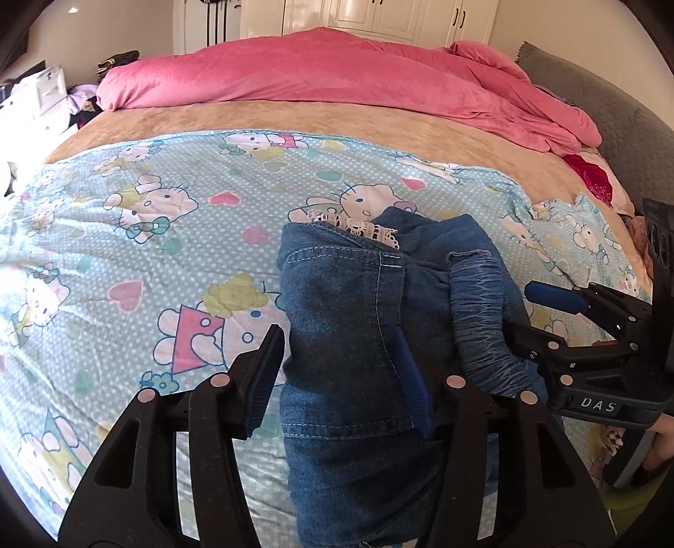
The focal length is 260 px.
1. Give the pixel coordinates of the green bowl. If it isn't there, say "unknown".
unknown
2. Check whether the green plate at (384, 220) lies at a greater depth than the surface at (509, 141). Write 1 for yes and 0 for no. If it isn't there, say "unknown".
unknown
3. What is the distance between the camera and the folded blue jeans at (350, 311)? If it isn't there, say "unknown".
Around 12.5 cm.
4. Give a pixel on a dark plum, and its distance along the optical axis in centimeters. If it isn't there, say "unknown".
unknown
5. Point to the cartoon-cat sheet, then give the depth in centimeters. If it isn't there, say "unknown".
(126, 260), 17.2 cm
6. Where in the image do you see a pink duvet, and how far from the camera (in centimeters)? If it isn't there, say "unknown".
(337, 71), 44.5 cm
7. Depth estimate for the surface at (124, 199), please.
Around 21.5 cm.
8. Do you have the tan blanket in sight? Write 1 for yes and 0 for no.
1
